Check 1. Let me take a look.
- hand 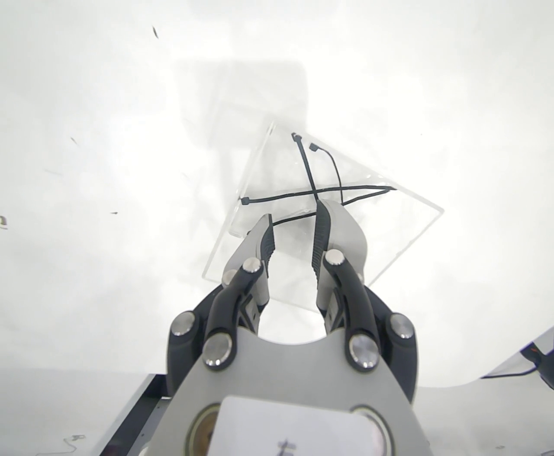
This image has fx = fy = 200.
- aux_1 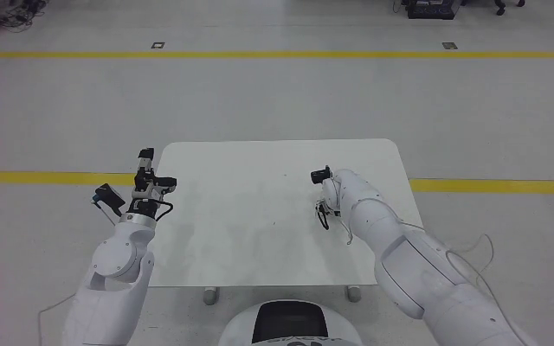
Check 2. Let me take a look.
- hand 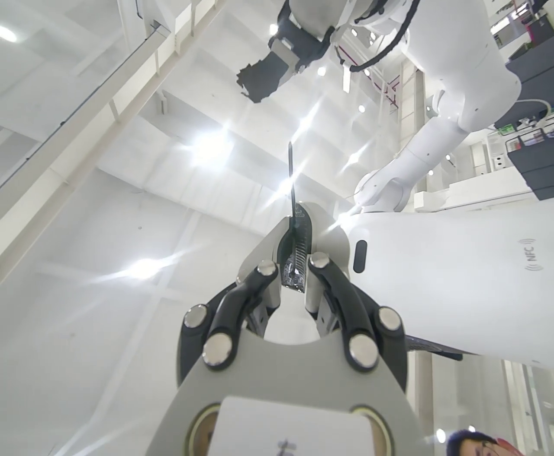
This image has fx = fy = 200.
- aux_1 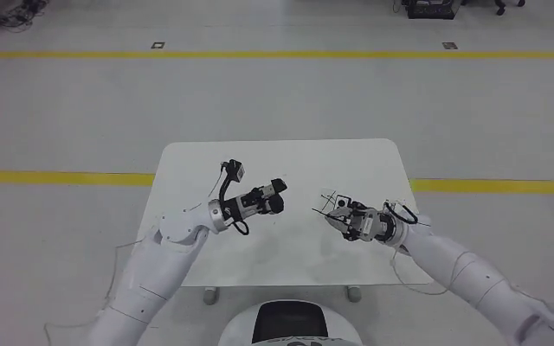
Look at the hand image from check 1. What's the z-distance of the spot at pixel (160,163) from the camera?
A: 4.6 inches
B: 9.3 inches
A
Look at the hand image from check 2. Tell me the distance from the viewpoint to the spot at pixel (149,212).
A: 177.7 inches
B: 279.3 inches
A
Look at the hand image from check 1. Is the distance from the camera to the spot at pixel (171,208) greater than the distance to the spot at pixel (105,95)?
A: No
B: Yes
B
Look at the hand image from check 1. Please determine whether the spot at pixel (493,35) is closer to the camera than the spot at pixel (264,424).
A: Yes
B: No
B
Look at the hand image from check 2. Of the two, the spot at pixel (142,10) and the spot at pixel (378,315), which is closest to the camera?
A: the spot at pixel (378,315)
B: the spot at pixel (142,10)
A
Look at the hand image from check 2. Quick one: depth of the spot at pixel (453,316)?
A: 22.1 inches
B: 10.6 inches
B
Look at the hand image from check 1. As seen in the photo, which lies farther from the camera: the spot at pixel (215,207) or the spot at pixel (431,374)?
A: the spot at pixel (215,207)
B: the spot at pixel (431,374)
B
